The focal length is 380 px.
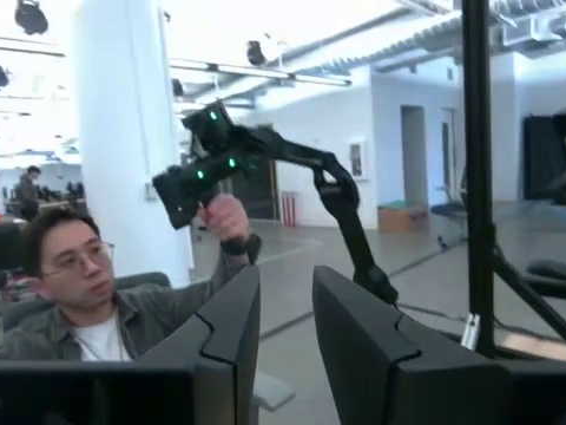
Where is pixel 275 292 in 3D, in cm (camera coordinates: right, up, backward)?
(-7.4, -71.2, -341.4)

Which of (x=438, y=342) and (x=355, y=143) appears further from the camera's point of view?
(x=355, y=143)

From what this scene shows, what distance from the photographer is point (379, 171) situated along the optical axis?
540.2 centimetres

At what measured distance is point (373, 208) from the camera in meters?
5.468

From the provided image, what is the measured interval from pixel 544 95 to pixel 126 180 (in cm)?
518.1

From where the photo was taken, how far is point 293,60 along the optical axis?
5.067 m

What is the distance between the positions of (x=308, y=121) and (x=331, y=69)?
76.3 cm

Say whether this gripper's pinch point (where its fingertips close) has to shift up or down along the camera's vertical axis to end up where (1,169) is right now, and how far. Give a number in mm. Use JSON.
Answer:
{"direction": "up", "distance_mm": 505}

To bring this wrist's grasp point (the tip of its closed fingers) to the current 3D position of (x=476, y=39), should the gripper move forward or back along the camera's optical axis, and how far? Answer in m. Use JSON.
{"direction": "forward", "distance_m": 0.590}

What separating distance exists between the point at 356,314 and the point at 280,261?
13.957 ft

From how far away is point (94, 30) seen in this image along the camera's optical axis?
2.506 m

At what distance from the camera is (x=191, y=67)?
4.465 meters

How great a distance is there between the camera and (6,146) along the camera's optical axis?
13.749 feet

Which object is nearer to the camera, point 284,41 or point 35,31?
point 35,31

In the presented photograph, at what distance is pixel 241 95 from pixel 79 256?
200.37 inches

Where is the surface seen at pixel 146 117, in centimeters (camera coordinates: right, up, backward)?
(-94.9, 66.1, -258.8)

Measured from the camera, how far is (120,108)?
100.37 inches

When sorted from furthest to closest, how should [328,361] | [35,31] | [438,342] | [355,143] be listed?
[355,143]
[35,31]
[328,361]
[438,342]

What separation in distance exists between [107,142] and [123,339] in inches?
82.77

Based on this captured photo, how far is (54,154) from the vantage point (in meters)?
4.366

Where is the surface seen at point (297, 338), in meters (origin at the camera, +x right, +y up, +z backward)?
(0.096, -0.851, -2.592)

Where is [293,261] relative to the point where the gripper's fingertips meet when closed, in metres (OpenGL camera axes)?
(0.100, -0.525, -4.151)

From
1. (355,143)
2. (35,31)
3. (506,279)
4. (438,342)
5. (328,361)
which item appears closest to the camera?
(438,342)

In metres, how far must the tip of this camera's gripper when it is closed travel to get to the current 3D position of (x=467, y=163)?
0.714

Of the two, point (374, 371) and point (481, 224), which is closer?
point (374, 371)

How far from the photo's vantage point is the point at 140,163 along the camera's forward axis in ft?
8.421
